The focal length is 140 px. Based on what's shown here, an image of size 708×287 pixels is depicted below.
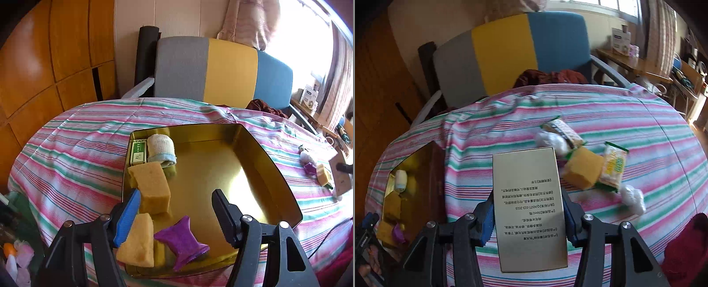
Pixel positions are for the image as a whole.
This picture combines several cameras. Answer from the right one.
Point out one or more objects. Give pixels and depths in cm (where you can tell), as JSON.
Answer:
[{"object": "clear plastic wad", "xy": [632, 200]}, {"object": "pale printed box", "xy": [529, 198], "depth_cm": 9.3}, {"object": "cracker pack", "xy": [562, 130], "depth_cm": 28.9}, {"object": "green-edged snack pack", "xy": [613, 168], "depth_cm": 22.2}]

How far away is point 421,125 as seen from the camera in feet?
1.516

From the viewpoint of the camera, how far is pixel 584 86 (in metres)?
0.402

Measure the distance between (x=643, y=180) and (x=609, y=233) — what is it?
9.52 inches

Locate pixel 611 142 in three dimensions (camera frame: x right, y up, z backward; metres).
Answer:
(0.197, 0.028, -0.278)

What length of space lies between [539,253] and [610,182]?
0.197 meters

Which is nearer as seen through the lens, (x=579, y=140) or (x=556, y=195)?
(x=556, y=195)

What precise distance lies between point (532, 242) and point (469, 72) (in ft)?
3.299

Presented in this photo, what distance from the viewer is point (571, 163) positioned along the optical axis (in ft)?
0.723

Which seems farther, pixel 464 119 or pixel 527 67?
pixel 527 67

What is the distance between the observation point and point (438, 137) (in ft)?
1.318

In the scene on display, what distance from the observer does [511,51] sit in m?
0.667

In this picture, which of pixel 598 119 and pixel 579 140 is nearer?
pixel 579 140

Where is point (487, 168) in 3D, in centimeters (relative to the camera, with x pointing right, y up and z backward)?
(-8.9, -3.1, -28.7)

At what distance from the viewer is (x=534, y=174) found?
100mm

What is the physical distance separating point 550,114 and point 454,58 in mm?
866

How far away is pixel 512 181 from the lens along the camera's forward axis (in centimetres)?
9.9

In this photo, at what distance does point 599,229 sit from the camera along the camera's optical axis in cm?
6.3
